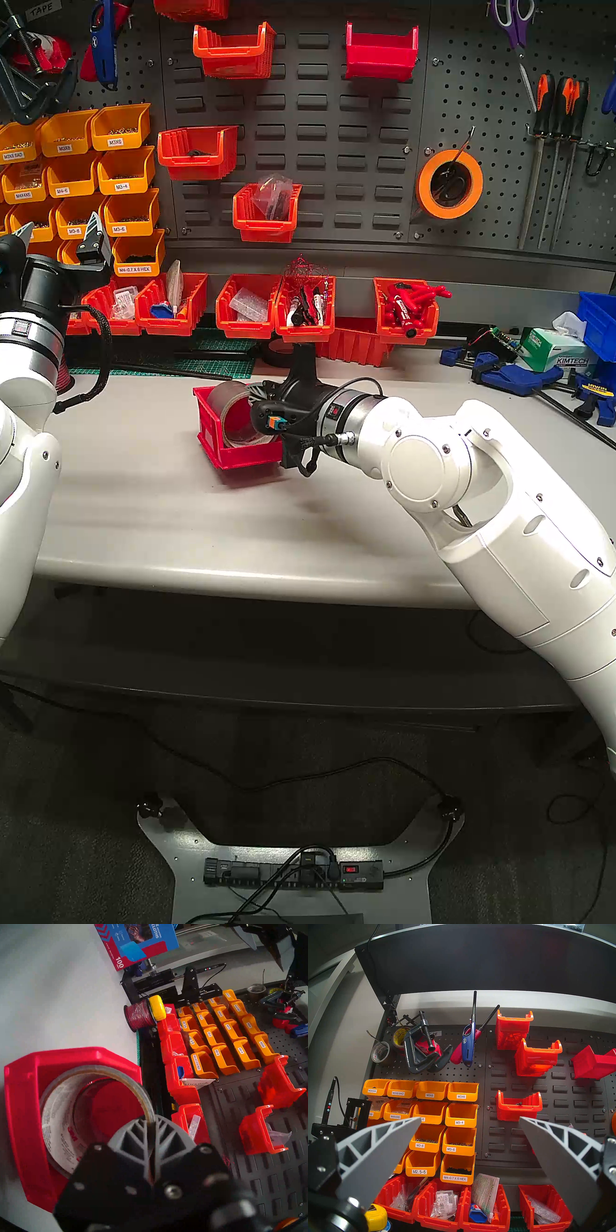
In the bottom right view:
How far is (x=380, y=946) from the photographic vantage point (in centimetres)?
46.1

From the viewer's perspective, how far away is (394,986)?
2.169ft

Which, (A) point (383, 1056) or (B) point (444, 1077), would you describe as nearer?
(B) point (444, 1077)

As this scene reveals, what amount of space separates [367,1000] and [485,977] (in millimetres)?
818

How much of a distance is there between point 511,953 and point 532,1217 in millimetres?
772

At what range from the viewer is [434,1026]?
647 millimetres

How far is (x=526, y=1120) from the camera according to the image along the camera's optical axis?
3.91 inches

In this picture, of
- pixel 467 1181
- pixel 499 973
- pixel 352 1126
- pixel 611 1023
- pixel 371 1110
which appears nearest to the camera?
pixel 467 1181

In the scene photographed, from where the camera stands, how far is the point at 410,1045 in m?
0.473

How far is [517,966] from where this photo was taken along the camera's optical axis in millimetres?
516

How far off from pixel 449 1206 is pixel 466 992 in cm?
94.5

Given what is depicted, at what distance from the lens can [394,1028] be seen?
664 millimetres

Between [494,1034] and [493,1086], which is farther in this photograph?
[494,1034]

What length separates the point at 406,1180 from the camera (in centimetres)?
42.1

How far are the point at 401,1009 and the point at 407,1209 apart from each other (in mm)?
921

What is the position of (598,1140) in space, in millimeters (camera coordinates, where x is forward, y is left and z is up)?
(420, -465, -216)

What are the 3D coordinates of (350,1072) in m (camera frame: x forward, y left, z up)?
(0.766, 0.605, 0.028)

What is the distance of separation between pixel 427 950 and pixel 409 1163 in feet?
2.357

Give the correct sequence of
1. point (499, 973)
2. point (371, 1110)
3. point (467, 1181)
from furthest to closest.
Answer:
point (499, 973) > point (371, 1110) > point (467, 1181)

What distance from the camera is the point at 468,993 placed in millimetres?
822

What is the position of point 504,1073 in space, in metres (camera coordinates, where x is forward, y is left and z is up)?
(0.535, -0.154, 0.018)

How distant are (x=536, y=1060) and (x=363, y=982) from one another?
1318 mm

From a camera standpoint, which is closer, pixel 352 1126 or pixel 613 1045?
pixel 352 1126
